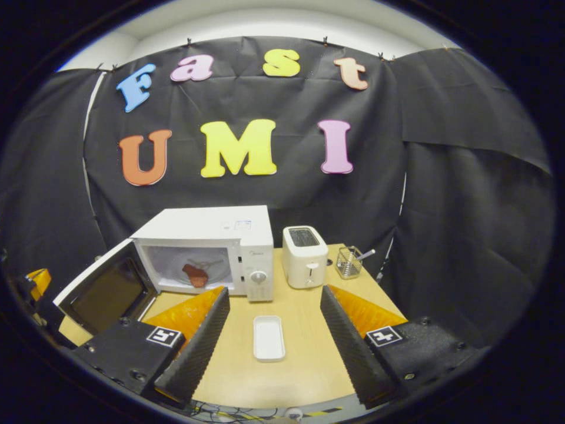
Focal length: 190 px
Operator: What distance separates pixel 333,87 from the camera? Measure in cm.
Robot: 76.0 cm
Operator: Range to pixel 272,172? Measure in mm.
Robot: 885 mm
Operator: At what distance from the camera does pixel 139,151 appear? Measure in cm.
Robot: 69.3 cm
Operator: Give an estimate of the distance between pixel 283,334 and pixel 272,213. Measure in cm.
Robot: 63.8 cm
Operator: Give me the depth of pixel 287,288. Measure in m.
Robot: 0.601 m
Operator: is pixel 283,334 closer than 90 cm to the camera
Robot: Yes
